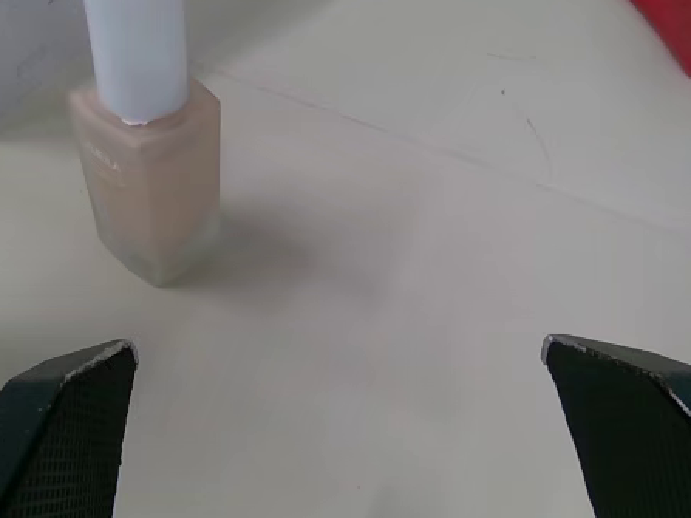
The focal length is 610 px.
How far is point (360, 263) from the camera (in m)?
0.23
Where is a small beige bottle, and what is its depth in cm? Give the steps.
Position in the image: (146, 122)
Endpoints: (70, 110), (218, 110)
Size in pixels = 218 - 70 = 148 px
Real size: about 4.1 cm
Depth = focal length * real size / size in pixels = 610 * 4.1 / 148 = 16.9 cm
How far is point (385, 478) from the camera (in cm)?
17.6
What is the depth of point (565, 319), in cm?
21.5
